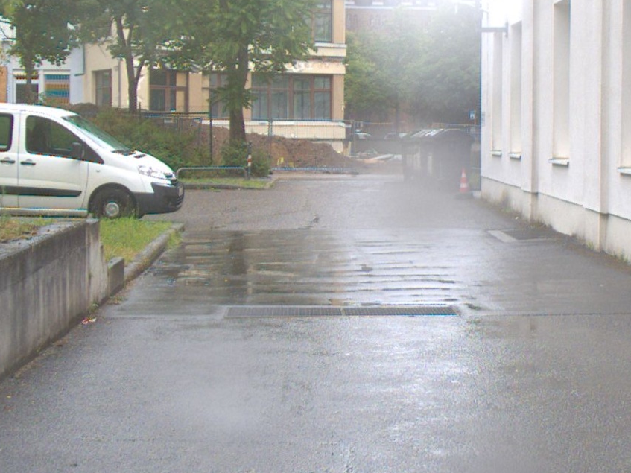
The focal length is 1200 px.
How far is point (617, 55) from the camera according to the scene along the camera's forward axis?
14.4 metres

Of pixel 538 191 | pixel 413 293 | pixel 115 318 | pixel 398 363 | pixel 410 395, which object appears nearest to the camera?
pixel 410 395

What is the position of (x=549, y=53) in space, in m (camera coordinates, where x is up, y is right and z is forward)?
(2.71, 3.64, 18.42)

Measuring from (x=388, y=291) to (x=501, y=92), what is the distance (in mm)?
12146

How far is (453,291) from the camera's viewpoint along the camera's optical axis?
39.9 feet

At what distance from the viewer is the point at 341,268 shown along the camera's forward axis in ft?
46.4

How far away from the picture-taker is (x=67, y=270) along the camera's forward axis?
9.57 meters

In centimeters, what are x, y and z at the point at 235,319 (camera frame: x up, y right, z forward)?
(-67, -67, 1029)

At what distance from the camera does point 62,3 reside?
3568cm

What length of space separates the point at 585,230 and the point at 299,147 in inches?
1584

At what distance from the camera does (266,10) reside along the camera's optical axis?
34.0 m

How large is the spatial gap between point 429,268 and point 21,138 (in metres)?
8.11

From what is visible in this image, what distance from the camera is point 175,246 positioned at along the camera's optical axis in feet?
54.8

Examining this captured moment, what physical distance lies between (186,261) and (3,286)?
7.46m

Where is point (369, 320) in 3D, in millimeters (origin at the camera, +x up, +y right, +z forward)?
(-672, 460, 10163)

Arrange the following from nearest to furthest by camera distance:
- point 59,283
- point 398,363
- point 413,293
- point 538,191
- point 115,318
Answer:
point 398,363 < point 59,283 < point 115,318 < point 413,293 < point 538,191

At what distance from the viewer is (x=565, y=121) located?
1806 centimetres

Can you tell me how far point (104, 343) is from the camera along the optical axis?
30.0ft

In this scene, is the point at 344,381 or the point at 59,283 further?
the point at 59,283

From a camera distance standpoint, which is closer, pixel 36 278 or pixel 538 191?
pixel 36 278

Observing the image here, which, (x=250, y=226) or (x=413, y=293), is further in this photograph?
(x=250, y=226)

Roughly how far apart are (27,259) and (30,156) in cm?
1127

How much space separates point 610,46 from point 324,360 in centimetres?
783
